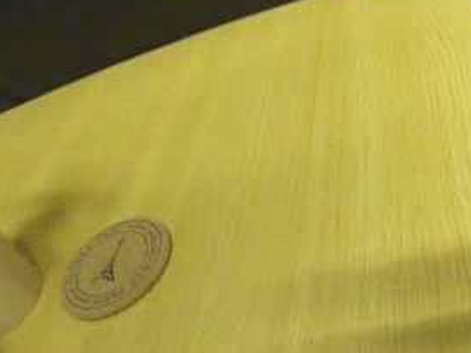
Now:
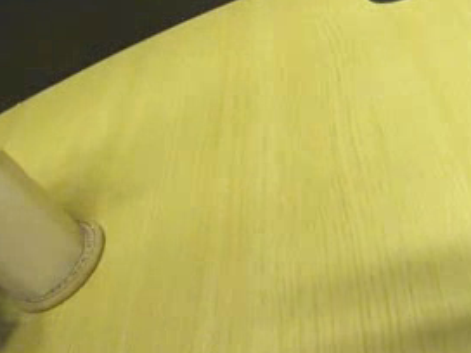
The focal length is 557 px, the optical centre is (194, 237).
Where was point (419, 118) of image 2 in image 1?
out of view
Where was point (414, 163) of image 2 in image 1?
out of view
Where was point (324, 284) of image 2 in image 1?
[424, 330]
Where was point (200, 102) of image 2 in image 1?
[287, 99]
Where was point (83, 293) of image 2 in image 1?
[138, 301]
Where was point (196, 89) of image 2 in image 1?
[284, 83]
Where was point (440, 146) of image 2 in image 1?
out of view
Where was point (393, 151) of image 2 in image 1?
out of view
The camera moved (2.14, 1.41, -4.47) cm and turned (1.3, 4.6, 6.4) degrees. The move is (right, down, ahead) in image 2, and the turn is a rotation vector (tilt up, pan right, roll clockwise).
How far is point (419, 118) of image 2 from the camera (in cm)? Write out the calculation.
Same point in image 1: out of view, so can't triangulate
Depth ≈ 32.6 cm
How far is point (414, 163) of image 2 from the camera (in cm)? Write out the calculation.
Same point in image 1: out of view, so can't triangulate
Depth ≈ 30.4 cm
